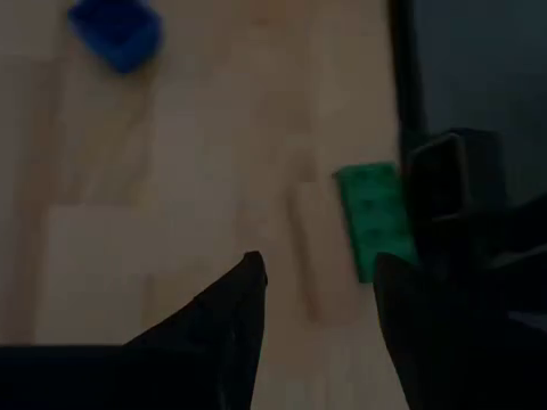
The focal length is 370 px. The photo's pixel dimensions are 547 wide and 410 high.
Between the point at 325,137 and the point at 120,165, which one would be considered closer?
the point at 120,165

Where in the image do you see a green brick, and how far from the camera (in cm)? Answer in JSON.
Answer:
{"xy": [374, 216], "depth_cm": 20.1}

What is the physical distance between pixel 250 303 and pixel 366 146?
169 mm

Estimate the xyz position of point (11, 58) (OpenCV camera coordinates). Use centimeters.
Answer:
(-13.6, -7.6, 19.6)

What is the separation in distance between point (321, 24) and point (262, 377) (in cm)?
21.5

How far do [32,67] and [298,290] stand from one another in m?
0.183

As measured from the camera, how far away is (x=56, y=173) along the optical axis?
0.189 m

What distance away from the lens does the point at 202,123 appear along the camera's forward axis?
209mm

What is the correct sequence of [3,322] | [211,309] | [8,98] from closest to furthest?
[211,309] < [3,322] < [8,98]

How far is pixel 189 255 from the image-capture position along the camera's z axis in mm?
193

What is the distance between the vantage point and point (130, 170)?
7.72 inches

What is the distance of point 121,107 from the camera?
0.662 feet

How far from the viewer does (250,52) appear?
0.224 m

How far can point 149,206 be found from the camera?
7.64 inches

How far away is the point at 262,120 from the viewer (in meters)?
0.216

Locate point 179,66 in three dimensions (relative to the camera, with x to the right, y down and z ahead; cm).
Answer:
(-5.3, -7.9, 21.3)

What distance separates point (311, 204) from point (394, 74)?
0.358ft

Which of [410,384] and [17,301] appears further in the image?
[17,301]
